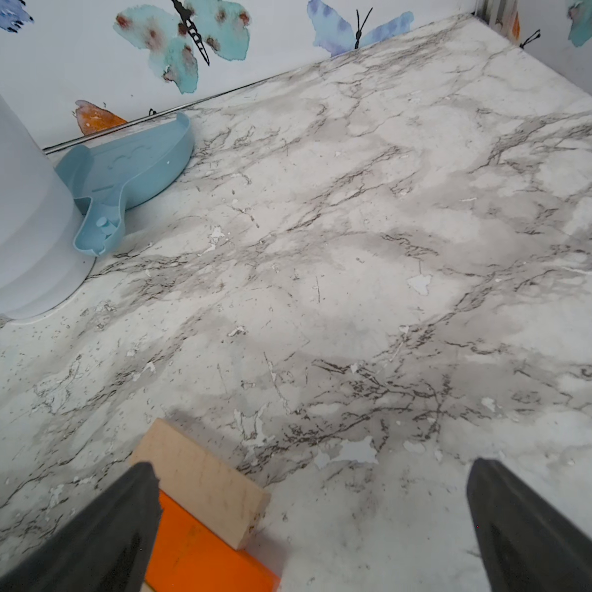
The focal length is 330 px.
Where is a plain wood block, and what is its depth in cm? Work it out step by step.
Position in the image: (213, 492)
Endpoints: (141, 440), (256, 524)
Size in the image = √((256 - 141)² + (524 - 440)²) = 142 px
Real size ≈ 7.7 cm
Distance = focal length · real size / size in the image = 330 · 7.7 / 142 = 17.9 cm
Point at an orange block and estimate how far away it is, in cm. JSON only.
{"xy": [194, 564], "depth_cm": 15.2}
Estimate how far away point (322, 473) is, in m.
0.174
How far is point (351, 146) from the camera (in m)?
0.309
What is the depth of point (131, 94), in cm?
41.4
